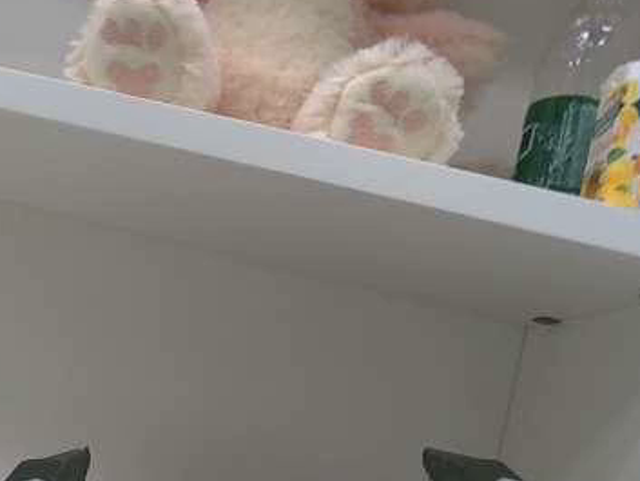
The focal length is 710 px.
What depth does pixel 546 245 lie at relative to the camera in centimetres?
30.3

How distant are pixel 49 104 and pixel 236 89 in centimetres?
12.0

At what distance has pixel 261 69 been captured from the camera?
38.5cm

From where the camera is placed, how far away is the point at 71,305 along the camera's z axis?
1.649 feet

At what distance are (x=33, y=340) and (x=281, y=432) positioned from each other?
0.637 feet

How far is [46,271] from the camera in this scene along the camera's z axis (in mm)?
506

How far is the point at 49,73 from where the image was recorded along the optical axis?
0.53m

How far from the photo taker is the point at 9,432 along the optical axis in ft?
1.58

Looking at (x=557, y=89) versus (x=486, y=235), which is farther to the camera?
(x=557, y=89)

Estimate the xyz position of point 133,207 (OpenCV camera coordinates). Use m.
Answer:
(-0.114, -0.020, 0.425)

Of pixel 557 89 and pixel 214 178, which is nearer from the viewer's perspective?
pixel 214 178

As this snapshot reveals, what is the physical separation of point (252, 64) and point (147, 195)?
9.0cm

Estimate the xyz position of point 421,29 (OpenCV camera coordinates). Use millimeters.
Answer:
(57, -121, 435)

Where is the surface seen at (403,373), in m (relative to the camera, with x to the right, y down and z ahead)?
(0.058, 0.095, 0.511)

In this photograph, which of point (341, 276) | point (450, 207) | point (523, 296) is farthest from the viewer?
point (341, 276)

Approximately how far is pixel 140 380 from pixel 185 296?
0.227 feet

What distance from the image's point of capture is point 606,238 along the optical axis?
0.951 feet

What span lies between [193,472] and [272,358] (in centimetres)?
10.0

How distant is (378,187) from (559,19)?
0.35 m

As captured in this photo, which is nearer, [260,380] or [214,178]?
[214,178]

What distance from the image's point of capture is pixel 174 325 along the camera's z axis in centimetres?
50.6

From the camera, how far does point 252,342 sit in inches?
19.98

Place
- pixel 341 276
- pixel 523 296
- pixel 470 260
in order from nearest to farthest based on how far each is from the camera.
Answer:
1. pixel 470 260
2. pixel 523 296
3. pixel 341 276
